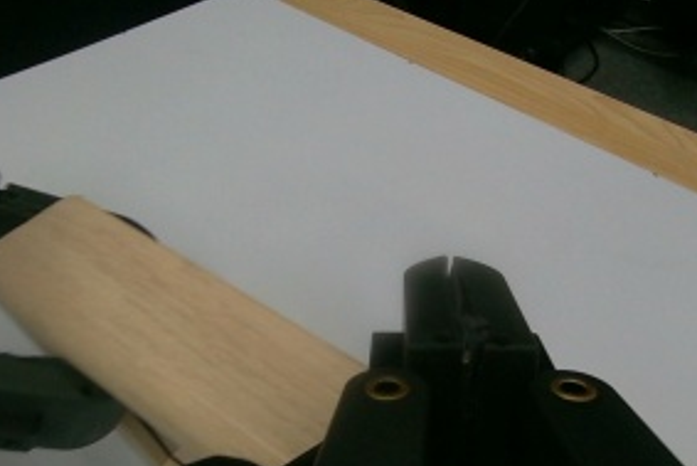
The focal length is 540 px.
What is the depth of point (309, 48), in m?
0.425
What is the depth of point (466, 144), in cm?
34.9
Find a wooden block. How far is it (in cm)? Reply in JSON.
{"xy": [210, 366], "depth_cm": 9.2}
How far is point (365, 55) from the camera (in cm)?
42.0
